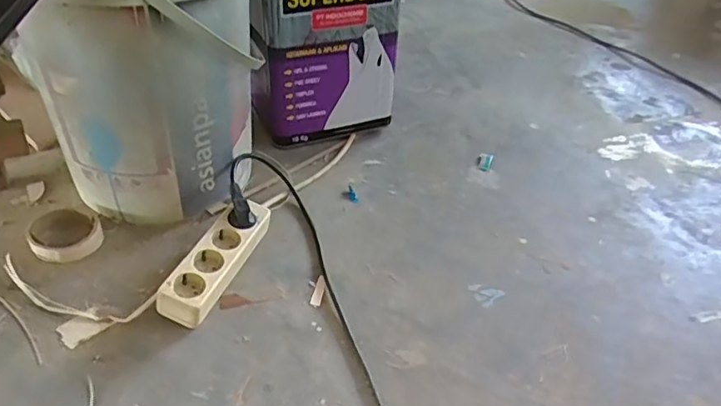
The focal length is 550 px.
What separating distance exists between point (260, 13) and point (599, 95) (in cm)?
78.5

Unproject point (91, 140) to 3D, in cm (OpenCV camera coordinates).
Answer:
(-34.3, -7.9, 70.9)

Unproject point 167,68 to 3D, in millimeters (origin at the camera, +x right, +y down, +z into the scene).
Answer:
(-227, -158, 654)

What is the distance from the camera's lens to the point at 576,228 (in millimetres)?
858

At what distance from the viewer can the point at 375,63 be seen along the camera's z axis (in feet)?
3.106

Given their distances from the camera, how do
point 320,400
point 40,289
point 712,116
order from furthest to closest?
point 712,116 > point 40,289 > point 320,400

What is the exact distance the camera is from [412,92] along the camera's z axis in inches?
45.19

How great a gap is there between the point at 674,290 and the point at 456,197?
337 mm

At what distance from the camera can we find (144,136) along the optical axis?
69.6 cm

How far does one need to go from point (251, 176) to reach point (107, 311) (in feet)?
1.008

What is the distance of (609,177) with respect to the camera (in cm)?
97.3

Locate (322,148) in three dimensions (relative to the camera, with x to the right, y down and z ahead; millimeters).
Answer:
(-67, -95, 975)

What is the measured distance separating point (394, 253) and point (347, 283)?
0.092 meters

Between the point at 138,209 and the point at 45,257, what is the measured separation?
0.128 m

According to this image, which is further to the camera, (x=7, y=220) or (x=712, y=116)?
(x=712, y=116)

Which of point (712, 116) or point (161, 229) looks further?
point (712, 116)

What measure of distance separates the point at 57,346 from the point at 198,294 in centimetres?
16.1

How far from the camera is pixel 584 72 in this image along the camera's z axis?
1.299 meters

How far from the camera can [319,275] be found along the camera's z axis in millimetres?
742

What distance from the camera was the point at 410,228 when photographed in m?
0.841

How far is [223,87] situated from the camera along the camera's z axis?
72.7 cm

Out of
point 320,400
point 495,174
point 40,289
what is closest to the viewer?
point 320,400
